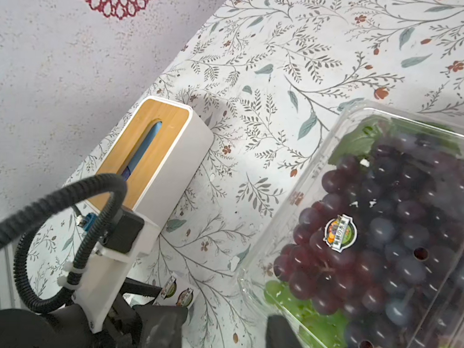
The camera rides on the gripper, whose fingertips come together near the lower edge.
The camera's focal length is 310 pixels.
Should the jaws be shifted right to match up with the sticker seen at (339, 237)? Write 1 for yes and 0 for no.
1
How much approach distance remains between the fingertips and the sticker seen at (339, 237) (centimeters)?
11.0 cm
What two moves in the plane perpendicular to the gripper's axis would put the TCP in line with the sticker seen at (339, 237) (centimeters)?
8.0 cm to the right, then 5.6 cm down
